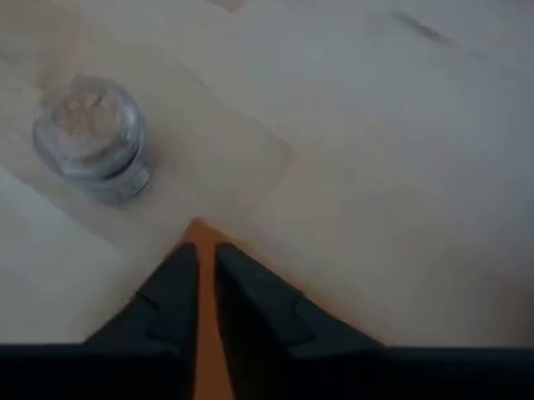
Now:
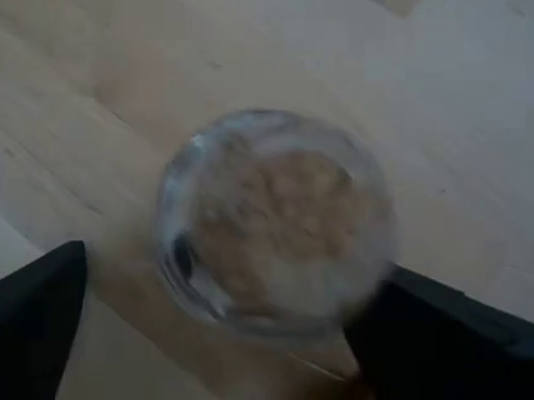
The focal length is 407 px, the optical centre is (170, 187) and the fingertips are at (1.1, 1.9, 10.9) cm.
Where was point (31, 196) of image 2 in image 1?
[7, 146]
